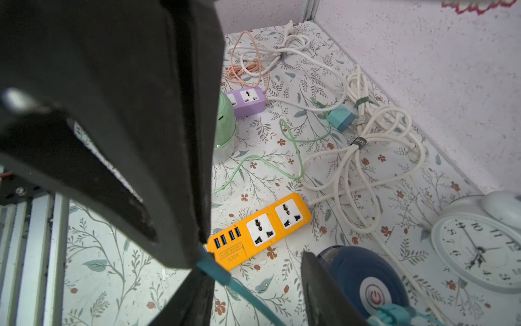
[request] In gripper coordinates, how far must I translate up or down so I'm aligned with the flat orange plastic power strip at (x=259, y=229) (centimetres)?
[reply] down 11.9
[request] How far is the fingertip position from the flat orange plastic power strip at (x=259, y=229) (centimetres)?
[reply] 18.2
